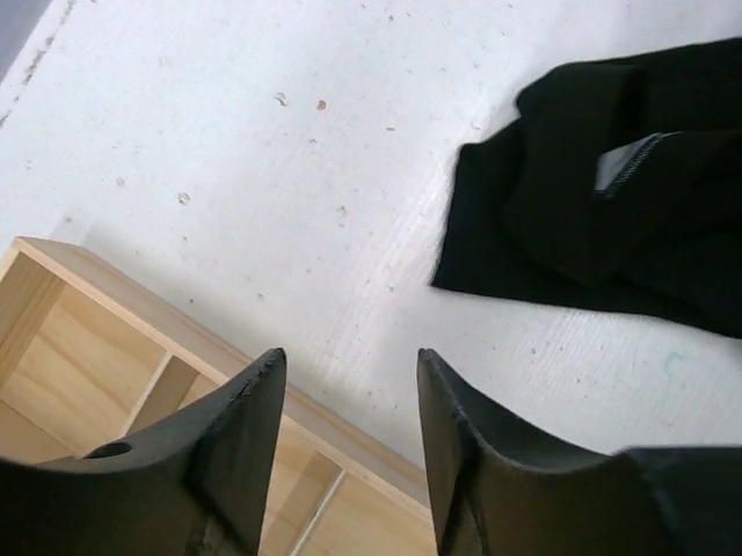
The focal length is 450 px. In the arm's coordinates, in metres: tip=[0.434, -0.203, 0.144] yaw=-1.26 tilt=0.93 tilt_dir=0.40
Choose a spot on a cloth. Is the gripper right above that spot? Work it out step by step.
Cloth: at (601, 203)
Where the gripper would land: (388, 338)
Error right in the image ≈ 0.125 m
Error up in the image ≈ 0.079 m
Image right, in the arm's axes = (cos(yaw), sin(yaw)) = (cos(-1.26), sin(-1.26)) = (0.306, -0.952)
Image up, in the arm's axes = (-sin(yaw), cos(yaw)) = (0.952, 0.306)
Move = error right × image right + error up × image up = 0.125 × (0.306, -0.952) + 0.079 × (0.952, 0.306) = (0.113, -0.095) m
Target = tip + move = (0.434, -0.203) + (0.113, -0.095) = (0.547, -0.298) m
Length of the move = √(0.113² + (-0.095)²) = 0.148 m
Lined up (within 0.02 m)? 0.148 ≥ 0.02, so no
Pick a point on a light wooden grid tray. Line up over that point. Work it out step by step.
Light wooden grid tray: at (101, 359)
Where the gripper would land: (388, 338)
Error right in the image ≈ -0.184 m
Error up in the image ≈ -0.014 m
Image right, in the arm's axes = (cos(yaw), sin(yaw)) = (cos(-1.26), sin(-1.26)) = (0.306, -0.952)
Image up, in the arm's axes = (-sin(yaw), cos(yaw)) = (0.952, 0.306)
Move = error right × image right + error up × image up = -0.184 × (0.306, -0.952) + (-0.014) × (0.952, 0.306) = (-0.070, 0.171) m
Target = tip + move = (0.434, -0.203) + (-0.070, 0.171) = (0.364, -0.032) m
Length of the move = √((-0.070)² + 0.171²) = 0.185 m
Lined up before moving (within 0.02 m)? 0.185 ≥ 0.02, so no
